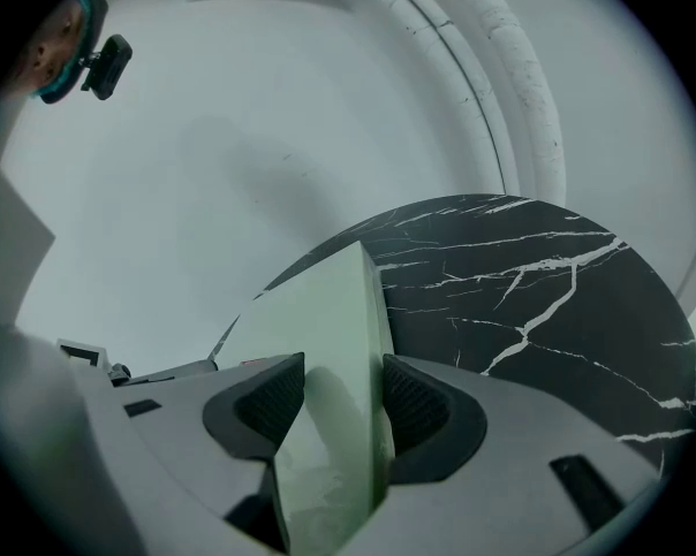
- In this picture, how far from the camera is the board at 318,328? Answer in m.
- 0.142 m
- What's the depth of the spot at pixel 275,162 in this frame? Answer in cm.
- 42.5 cm
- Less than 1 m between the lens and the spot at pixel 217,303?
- Yes
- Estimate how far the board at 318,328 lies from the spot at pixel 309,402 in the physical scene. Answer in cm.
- 5.8 cm
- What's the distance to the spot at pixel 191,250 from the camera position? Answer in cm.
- 41.5 cm
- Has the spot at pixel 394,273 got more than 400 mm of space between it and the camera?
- No
